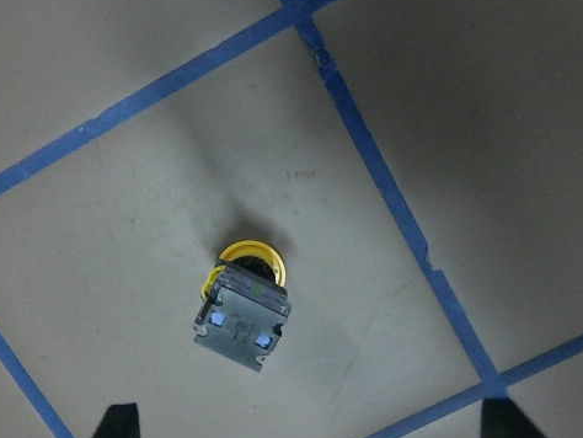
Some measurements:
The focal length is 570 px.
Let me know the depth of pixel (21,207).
Approximately 31.1 cm.
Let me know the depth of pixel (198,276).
Approximately 32.3 cm.
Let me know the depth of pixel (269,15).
Approximately 29.1 cm.
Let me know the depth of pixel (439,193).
Approximately 31.4 cm.
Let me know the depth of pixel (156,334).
Approximately 33.0 cm.
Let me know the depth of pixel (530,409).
Approximately 34.5 cm.
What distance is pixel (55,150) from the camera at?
Approximately 30.5 cm.
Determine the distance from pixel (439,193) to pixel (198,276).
Approximately 14.1 cm.
